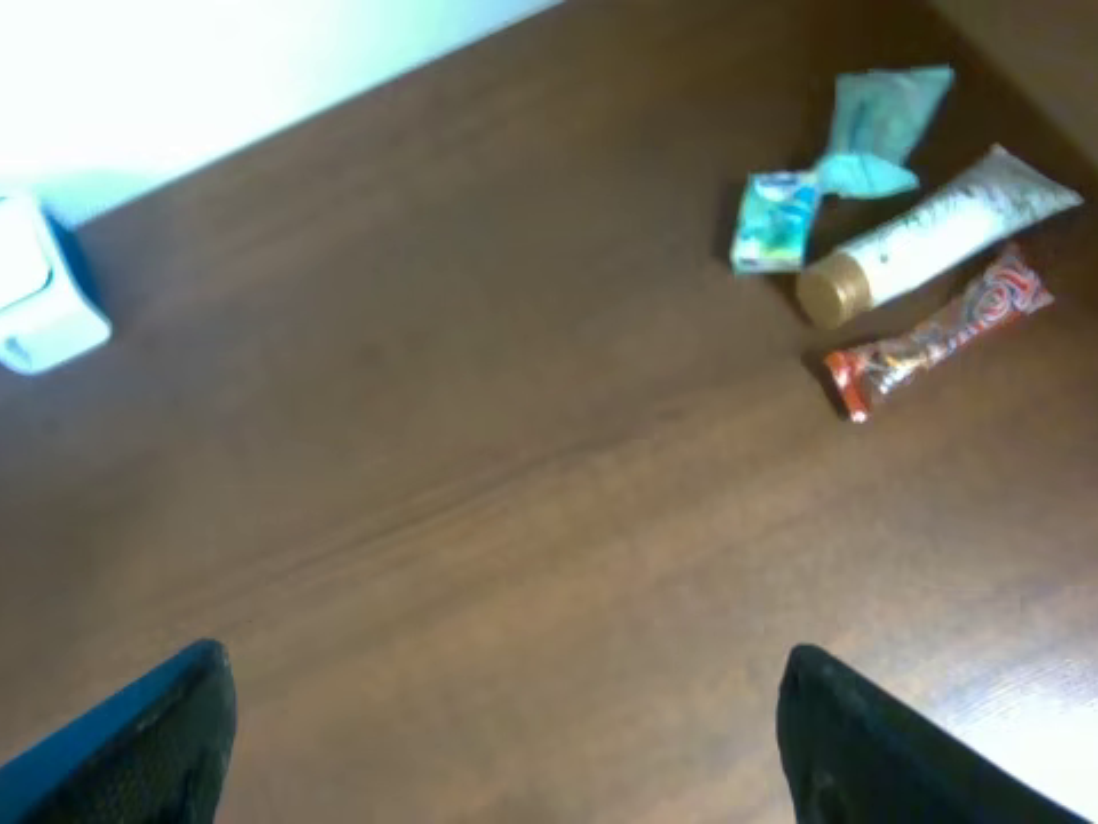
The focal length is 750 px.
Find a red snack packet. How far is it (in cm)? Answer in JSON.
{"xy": [870, 367], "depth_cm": 51.4}
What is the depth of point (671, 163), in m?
0.63
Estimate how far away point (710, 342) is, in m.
0.57
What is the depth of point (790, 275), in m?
0.58
